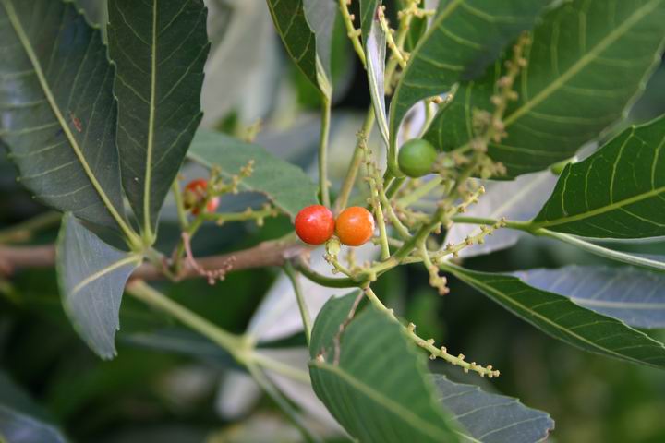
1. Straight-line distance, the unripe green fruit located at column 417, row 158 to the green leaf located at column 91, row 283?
6.8 centimetres.
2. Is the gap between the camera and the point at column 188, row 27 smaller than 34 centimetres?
Yep.
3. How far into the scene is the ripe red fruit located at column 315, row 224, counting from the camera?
23.5 centimetres.
